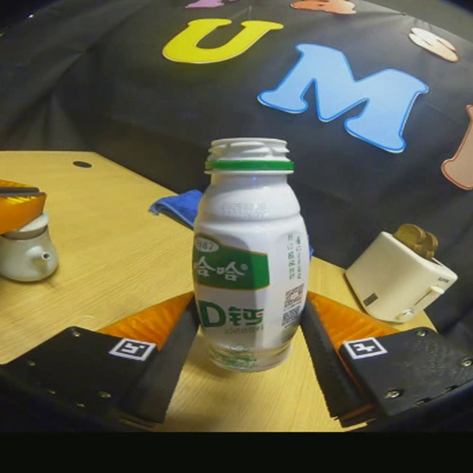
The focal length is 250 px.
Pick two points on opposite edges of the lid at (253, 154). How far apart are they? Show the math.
Real size: about 3.4 cm
Endpoints: (209, 154), (285, 155)
Apparent size = sqrt((285 - 209)^2 + (155 - 154)^2) = 76 px
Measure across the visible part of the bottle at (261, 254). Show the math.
Real size: about 5.5 cm
Endpoints: (192, 254), (309, 254)
Apparent size = 309 - 192 = 117 px
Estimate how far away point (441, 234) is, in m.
0.474
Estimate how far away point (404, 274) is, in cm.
34.2
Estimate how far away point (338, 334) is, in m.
0.096
